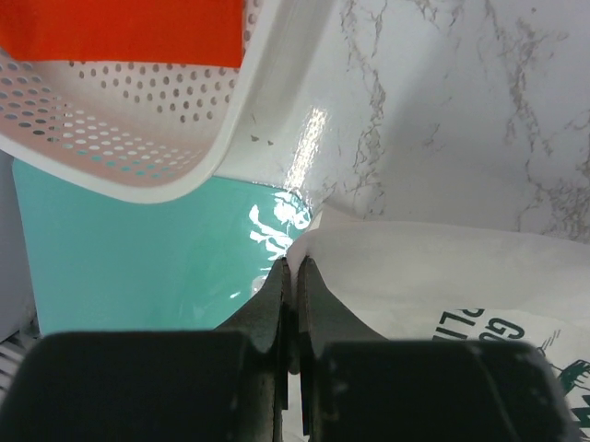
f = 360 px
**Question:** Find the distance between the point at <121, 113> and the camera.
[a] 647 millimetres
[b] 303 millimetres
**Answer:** [b] 303 millimetres

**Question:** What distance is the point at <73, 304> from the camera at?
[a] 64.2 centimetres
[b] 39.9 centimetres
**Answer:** [b] 39.9 centimetres

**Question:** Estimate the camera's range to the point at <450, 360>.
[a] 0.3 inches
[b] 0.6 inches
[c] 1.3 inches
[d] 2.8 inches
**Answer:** [c] 1.3 inches

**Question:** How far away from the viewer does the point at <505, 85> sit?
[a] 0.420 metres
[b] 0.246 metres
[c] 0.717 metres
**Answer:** [b] 0.246 metres

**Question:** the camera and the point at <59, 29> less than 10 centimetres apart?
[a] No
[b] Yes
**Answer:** [a] No

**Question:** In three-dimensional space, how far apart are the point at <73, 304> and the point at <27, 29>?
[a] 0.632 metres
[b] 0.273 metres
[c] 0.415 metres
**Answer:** [b] 0.273 metres

